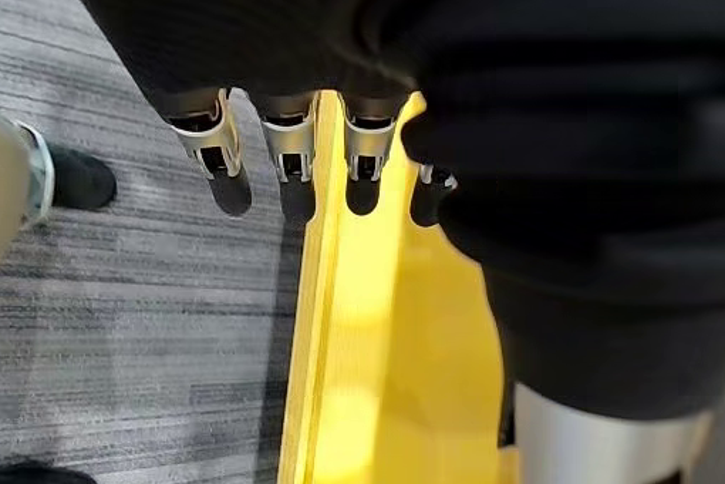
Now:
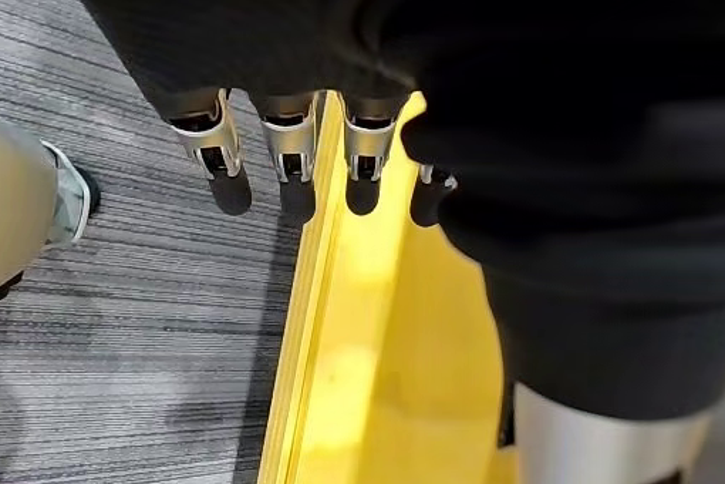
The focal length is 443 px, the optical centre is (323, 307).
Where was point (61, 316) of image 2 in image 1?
[87, 302]
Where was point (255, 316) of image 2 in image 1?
[267, 297]
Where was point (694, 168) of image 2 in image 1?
on the gripper
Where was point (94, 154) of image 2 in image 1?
[108, 145]
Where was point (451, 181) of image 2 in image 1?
on the gripper
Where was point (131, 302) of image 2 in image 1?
[151, 287]
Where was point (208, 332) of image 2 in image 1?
[224, 314]
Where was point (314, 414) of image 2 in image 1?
[332, 381]
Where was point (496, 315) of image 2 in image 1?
on the gripper
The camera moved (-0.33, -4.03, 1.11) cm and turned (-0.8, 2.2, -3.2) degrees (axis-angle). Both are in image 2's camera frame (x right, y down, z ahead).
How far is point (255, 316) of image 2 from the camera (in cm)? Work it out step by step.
Same point in image 1: (267, 297)
Lens distortion: small
Without the rotation = (267, 297) rotated by (0.8, -2.2, 3.2) degrees = (250, 287)
Parallax in y = 287 - 316 = -29 px
Pixels from centre = 287 - 307 = -20 px
Depth = (focal length * move down - pixels from centre * move ahead) / parallax = (443 * (-4.03) - (-20) * 1.11) / (-29) = (-1785.29 - (-22.2)) / (-29) = -1763.09 / (-29) = 60.8 cm
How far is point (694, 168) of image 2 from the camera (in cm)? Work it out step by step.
Same point in image 1: it moves with the camera, so can't triangulate
Estimated depth ~ 4.3 cm
